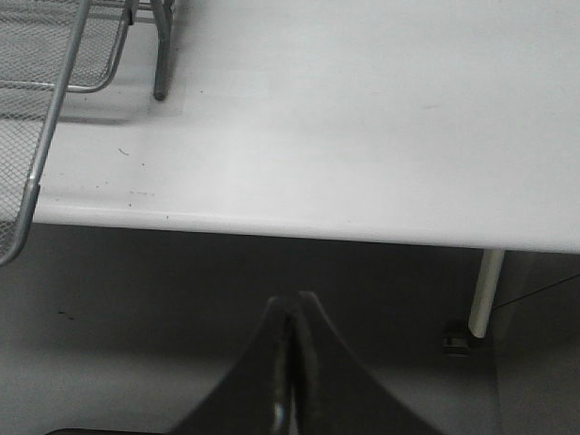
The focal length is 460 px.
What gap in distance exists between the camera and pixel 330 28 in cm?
44.6

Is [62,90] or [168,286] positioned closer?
[62,90]

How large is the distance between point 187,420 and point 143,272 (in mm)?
1041

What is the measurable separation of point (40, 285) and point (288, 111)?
0.872 m

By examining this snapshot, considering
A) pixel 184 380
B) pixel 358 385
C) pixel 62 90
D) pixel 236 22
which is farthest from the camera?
pixel 184 380

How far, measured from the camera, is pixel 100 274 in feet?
3.437

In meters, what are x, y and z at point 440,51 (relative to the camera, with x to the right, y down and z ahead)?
(0.143, -0.159, 0.441)

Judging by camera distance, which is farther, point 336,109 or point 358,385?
point 336,109

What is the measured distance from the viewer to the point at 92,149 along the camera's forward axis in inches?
15.39

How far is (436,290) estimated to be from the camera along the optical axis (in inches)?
40.74

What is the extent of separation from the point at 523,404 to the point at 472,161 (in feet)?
1.949

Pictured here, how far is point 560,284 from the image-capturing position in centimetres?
66.9

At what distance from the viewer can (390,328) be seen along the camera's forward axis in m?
1.015

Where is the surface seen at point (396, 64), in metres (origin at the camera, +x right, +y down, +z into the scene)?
(0.100, -0.144, 0.434)

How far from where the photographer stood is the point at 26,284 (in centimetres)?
104.2

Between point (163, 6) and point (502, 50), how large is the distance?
1.052ft

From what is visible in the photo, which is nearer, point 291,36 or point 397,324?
point 291,36

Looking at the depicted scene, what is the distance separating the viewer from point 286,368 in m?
0.080

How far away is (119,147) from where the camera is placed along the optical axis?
15.46 inches

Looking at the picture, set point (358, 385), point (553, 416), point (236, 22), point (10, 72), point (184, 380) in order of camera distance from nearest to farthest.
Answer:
1. point (358, 385)
2. point (10, 72)
3. point (236, 22)
4. point (553, 416)
5. point (184, 380)

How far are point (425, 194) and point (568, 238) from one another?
0.384 ft

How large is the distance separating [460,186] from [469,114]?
7.4cm

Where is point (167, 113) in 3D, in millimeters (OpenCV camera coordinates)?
(-108, -92, 406)
